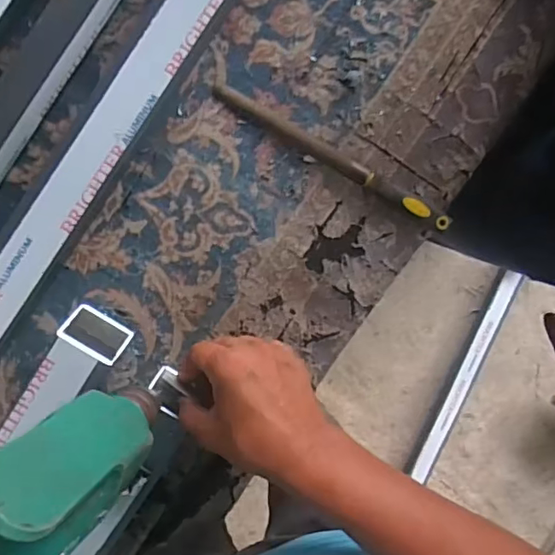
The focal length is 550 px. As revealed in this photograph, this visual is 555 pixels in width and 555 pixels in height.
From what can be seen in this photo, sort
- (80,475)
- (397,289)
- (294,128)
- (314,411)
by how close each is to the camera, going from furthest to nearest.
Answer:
(397,289) > (294,128) > (314,411) > (80,475)

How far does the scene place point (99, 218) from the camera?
1.563ft

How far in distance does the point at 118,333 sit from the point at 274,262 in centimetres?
14.9

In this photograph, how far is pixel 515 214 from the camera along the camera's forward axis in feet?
1.72

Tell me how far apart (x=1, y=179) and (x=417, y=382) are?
3.562ft

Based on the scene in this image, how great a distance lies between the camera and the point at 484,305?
128.7 centimetres

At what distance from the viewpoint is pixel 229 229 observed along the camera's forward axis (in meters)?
0.49

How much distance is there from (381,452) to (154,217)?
1033mm

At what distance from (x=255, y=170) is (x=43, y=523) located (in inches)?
12.90

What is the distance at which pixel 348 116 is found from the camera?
0.49m

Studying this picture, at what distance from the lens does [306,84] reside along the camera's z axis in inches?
19.02

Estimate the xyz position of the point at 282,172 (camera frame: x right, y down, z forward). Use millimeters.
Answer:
(4, -92, 486)

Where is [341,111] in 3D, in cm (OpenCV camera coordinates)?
(5.7, -14.6, 48.7)

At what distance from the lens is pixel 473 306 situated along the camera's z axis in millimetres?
1306

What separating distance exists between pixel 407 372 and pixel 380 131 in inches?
36.72

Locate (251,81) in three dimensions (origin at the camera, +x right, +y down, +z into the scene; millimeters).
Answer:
(-23, -169, 480)

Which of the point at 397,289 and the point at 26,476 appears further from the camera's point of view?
the point at 397,289

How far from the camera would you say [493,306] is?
1289 millimetres

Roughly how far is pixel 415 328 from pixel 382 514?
0.99 m

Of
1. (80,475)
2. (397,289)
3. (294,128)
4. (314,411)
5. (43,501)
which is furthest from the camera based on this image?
(397,289)

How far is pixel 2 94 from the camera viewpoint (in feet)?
1.38

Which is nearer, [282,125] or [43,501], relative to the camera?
[43,501]

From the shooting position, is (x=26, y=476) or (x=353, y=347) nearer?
(x=26, y=476)
